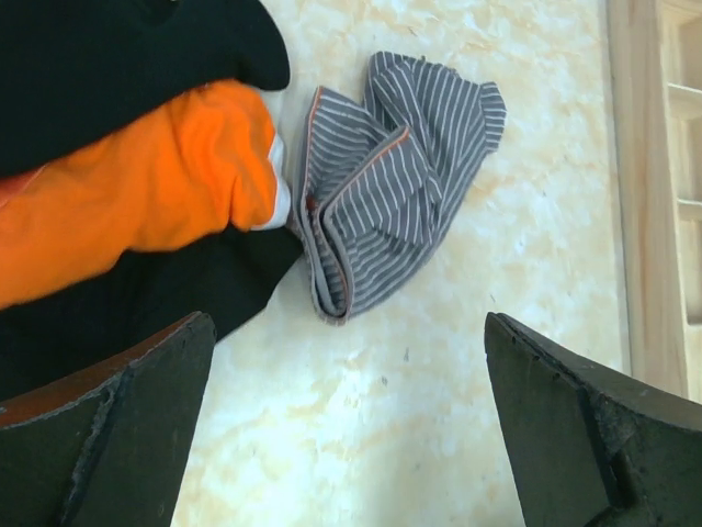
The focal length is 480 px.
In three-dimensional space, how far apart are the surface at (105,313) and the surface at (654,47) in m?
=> 0.503m
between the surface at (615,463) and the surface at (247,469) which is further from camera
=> the surface at (247,469)
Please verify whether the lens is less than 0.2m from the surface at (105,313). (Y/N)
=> N
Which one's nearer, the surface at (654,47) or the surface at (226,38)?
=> the surface at (226,38)
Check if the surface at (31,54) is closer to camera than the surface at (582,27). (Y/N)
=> Y
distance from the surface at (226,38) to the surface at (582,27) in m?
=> 0.375m
